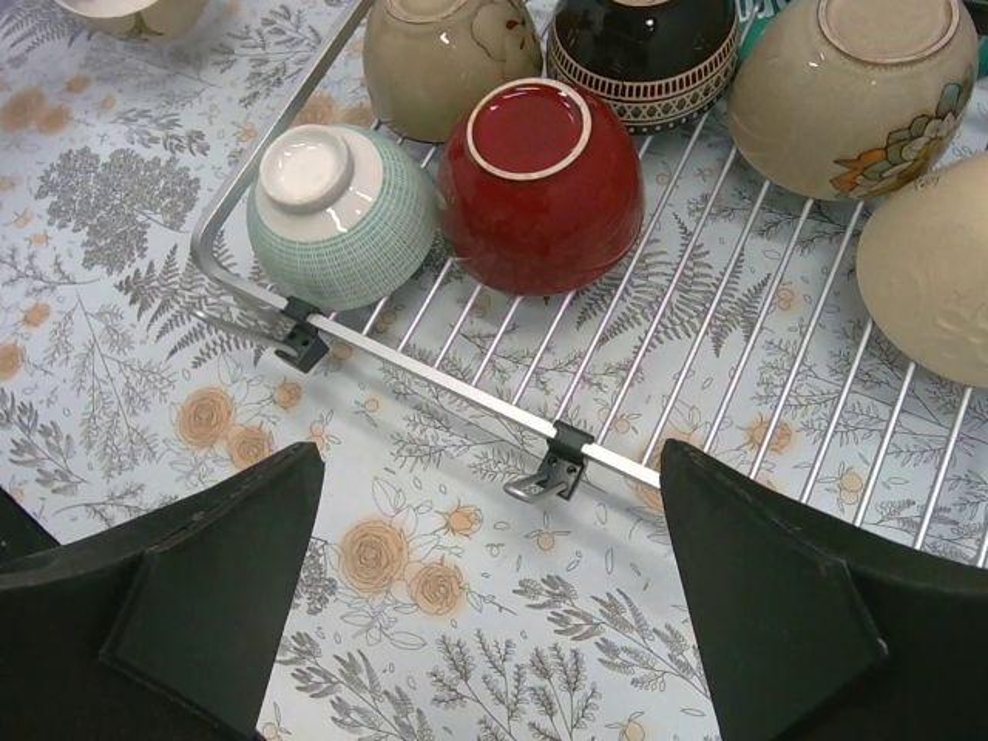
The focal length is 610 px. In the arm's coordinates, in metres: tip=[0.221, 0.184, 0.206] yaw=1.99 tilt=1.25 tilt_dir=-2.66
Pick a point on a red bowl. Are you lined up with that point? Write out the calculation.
Red bowl: at (541, 170)
Where the gripper would land, going straight down: (558, 539)
Gap right in the picture ≈ 0.008 m (measured in the arm's xy plane; from this camera angle, the point appears left of the landing spot)
Gap up in the picture ≈ 0.151 m
Picture right, in the arm's axes = (cos(yaw), sin(yaw)) = (cos(1.99), sin(1.99)) = (-0.407, 0.913)
Picture up, in the arm's axes = (-sin(yaw), cos(yaw)) = (-0.913, -0.407)
Move = gap right × picture right + gap up × picture up = 0.008 × (-0.407, 0.913) + 0.151 × (-0.913, -0.407) = (-0.141, -0.054) m
Goal = tip + move = (0.221, 0.184) + (-0.141, -0.054) = (0.080, 0.130) m
Distance to move = √((-0.141)² + (-0.054)²) = 0.151 m
Lined up (within 0.02 m)? 0.151 ≥ 0.02, so no
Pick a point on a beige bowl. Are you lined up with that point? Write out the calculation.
Beige bowl: at (852, 93)
Where the gripper would land, going straight down: (558, 539)
Gap right in the picture ≈ 0.150 m
Gap up in the picture ≈ 0.181 m
Picture right, in the arm's axes = (cos(yaw), sin(yaw)) = (cos(1.99), sin(1.99)) = (-0.407, 0.913)
Picture up, in the arm's axes = (-sin(yaw), cos(yaw)) = (-0.913, -0.407)
Move = gap right × picture right + gap up × picture up = 0.150 × (-0.407, 0.913) + 0.181 × (-0.913, -0.407) = (-0.226, 0.063) m
Goal = tip + move = (0.221, 0.184) + (-0.226, 0.063) = (-0.005, 0.247) m
Distance to move = √((-0.226)² + 0.063²) = 0.235 m
Lined up (within 0.02 m)? 0.235 ≥ 0.02, so no
